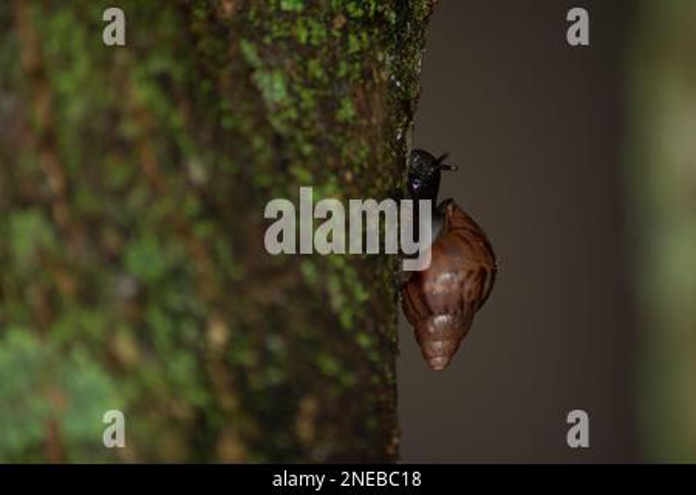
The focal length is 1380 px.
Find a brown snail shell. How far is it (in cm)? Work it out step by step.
Pixel: (450, 286)
Edges: (430, 367), (467, 215)
Span in pixels = sqrt((467 - 430)^2 + (367 - 215)^2) = 156 px
Real span: about 6.0 cm
Distance from the camera = focal length * real span / span in pixels = 1380 * 6.0 / 156 = 53.1 cm
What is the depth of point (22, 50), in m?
0.429
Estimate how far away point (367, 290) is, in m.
0.456
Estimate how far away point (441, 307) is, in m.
0.525
